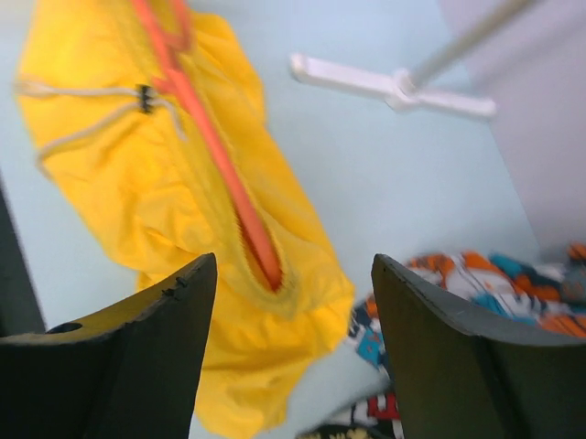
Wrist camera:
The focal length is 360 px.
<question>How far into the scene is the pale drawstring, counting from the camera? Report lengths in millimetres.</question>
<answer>341</answer>
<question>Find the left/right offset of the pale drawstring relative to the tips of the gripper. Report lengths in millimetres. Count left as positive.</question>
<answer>253</answer>
